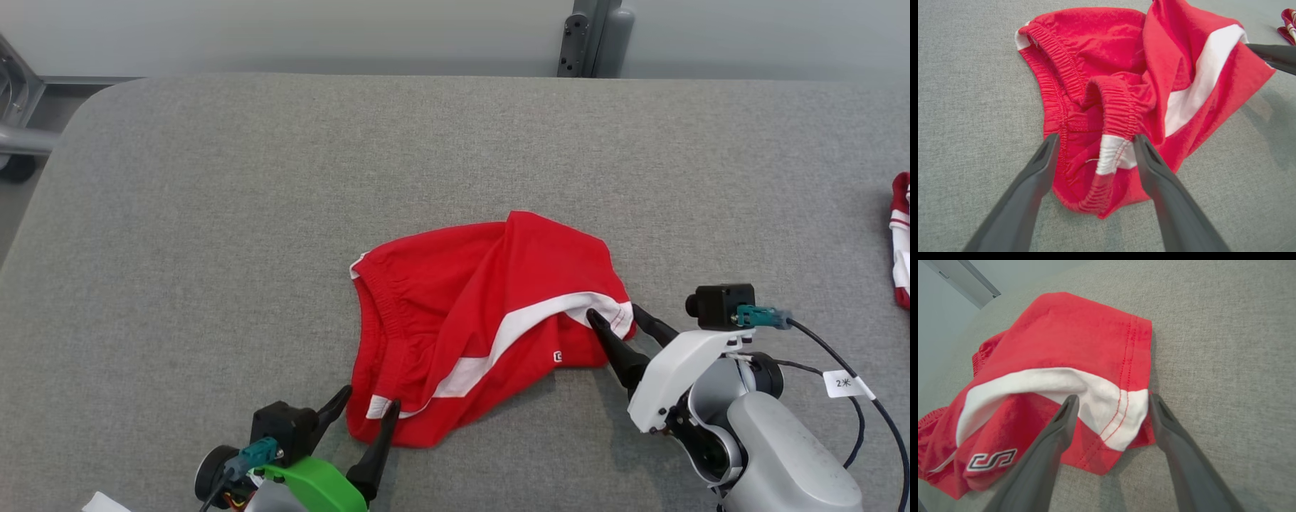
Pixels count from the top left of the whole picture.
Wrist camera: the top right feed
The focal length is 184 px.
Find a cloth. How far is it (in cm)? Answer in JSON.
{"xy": [1118, 57], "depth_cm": 17.7}
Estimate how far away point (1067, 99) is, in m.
0.161
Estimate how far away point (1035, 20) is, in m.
0.167
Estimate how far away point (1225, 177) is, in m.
0.165
